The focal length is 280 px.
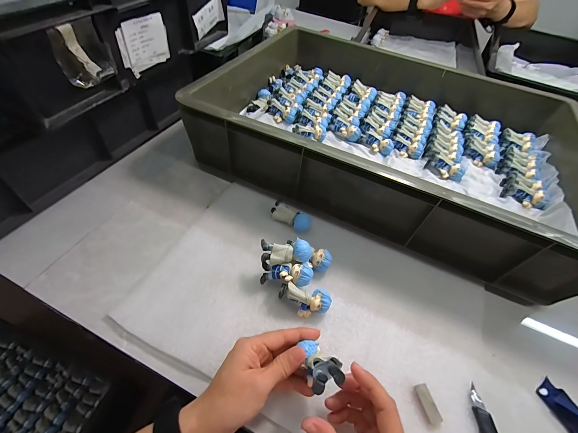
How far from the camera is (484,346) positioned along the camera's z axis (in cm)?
34.2

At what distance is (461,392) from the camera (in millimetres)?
303

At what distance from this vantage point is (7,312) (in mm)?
1041

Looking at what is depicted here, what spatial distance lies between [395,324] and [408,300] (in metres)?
0.041

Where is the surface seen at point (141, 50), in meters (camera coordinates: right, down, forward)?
(-0.213, -0.241, 0.405)

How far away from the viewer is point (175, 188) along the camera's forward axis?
0.475 m

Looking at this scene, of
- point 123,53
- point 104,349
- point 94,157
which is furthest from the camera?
point 104,349

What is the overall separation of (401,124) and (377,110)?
5.4cm

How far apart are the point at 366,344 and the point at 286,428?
12.2 centimetres

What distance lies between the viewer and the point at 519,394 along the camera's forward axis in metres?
0.310

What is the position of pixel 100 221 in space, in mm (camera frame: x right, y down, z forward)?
(-278, 8, 413)

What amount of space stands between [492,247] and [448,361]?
15.4cm

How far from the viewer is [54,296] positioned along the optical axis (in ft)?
1.106

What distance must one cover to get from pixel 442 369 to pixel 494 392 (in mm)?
58

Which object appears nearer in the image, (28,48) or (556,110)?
(28,48)

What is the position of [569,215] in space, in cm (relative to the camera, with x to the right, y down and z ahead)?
(39.6, -0.1, 39.5)

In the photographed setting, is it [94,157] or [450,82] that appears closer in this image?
[94,157]

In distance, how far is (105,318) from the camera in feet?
1.066

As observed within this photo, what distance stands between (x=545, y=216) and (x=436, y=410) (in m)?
0.351

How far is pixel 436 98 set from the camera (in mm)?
614

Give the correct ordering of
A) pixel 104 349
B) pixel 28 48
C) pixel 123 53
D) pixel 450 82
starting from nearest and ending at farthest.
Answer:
pixel 28 48
pixel 123 53
pixel 450 82
pixel 104 349

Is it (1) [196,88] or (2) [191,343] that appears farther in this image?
(1) [196,88]

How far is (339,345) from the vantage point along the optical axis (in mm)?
325
